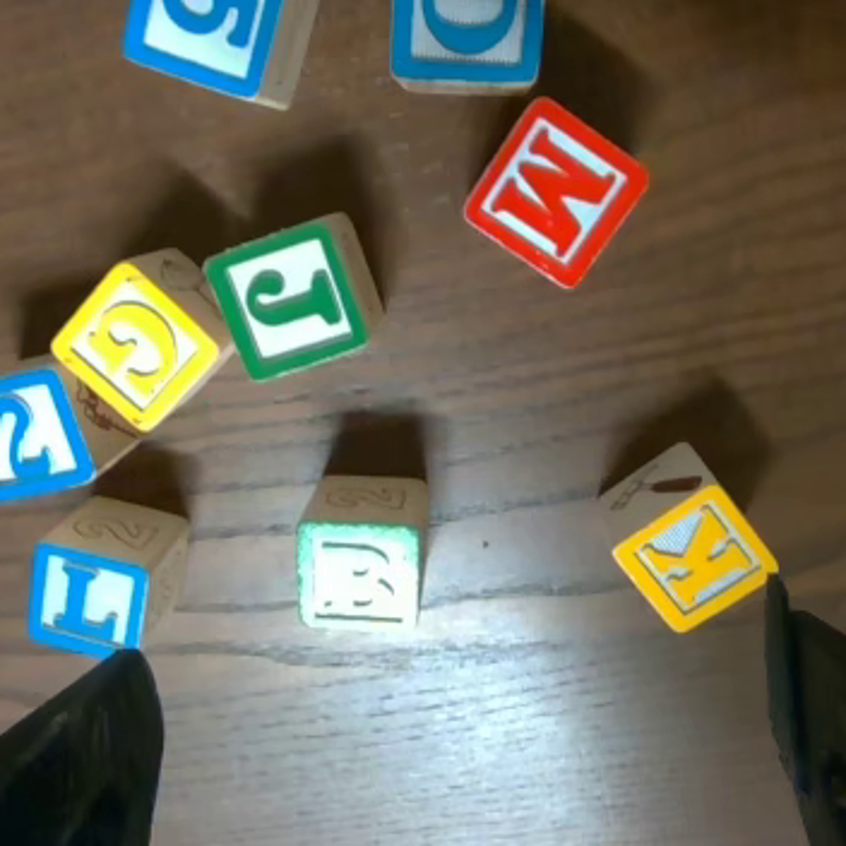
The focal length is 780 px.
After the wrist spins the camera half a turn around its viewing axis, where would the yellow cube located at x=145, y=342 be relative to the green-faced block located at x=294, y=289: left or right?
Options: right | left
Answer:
right
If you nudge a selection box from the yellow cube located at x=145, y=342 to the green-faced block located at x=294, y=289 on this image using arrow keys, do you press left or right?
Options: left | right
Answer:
right
